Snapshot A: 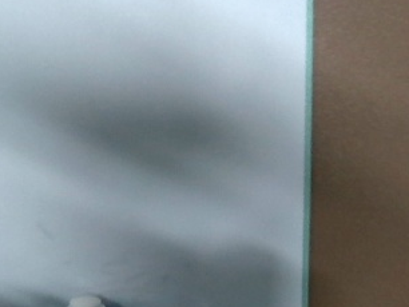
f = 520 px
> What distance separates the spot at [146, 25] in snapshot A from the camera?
0.177 m
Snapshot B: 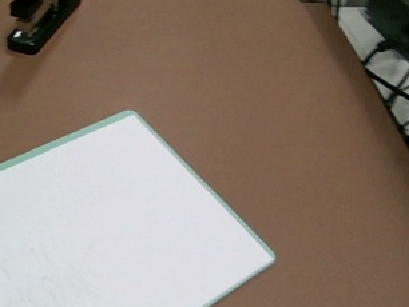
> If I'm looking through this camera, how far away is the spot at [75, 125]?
0.519 m
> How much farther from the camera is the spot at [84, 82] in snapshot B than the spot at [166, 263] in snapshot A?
0.374 m
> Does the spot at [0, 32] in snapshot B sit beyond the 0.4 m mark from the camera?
yes
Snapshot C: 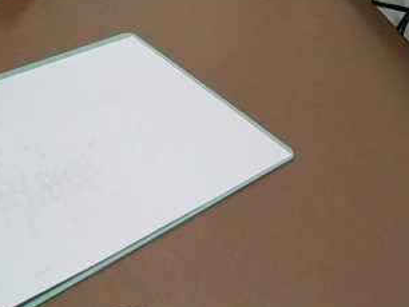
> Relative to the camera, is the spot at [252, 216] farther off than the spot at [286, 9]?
no
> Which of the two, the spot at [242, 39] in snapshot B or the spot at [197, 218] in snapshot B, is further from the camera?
the spot at [242, 39] in snapshot B
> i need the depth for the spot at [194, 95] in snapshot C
0.447 m
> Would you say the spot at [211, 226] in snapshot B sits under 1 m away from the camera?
yes
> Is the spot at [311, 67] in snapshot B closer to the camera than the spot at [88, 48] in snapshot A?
no
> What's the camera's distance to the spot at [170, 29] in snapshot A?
0.177 m
